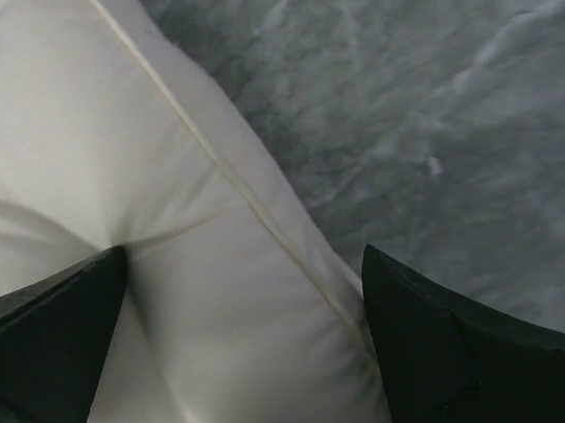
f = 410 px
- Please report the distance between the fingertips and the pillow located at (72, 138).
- The gap is 7.5 cm.
